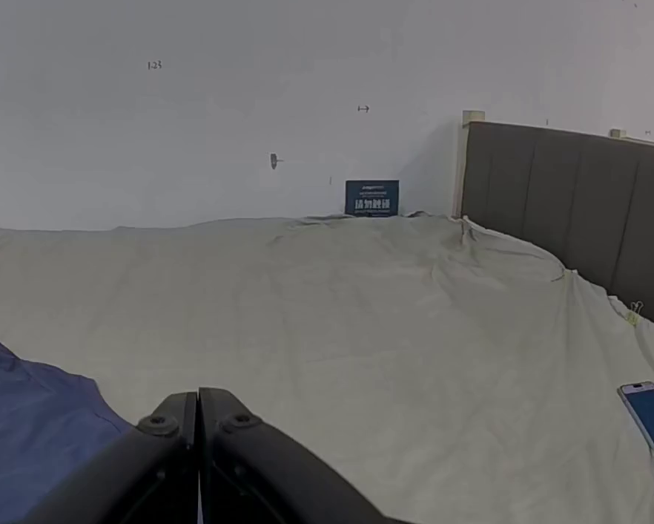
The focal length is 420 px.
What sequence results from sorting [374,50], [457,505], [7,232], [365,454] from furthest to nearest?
[374,50], [7,232], [365,454], [457,505]

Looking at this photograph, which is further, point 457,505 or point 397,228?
point 397,228

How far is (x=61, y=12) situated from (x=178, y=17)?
355 millimetres

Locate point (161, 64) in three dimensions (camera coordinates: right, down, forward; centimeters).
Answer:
(-44.2, -55.0, 101.8)

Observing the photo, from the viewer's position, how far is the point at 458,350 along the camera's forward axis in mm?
600

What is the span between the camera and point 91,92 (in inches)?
38.84

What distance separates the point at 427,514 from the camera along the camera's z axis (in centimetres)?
35.0

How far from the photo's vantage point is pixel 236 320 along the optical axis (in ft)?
2.12

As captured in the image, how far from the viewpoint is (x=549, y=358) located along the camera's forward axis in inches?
22.43

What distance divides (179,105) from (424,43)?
2.544 feet

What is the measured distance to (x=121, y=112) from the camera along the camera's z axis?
3.383 feet

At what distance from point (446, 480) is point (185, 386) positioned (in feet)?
1.03

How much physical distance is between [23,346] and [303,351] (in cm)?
40.1

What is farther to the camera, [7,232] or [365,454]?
[7,232]

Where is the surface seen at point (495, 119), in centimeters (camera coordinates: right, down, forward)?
(59.4, -45.1, 133.5)

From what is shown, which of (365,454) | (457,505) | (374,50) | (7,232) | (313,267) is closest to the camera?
(457,505)

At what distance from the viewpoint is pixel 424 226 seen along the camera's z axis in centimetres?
115.9

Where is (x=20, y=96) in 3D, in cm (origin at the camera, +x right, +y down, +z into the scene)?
(-87.2, -48.0, 92.5)

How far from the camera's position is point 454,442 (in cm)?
43.7

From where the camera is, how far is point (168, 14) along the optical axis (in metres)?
0.97

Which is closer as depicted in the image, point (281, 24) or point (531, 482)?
point (531, 482)

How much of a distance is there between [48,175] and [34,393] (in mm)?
895
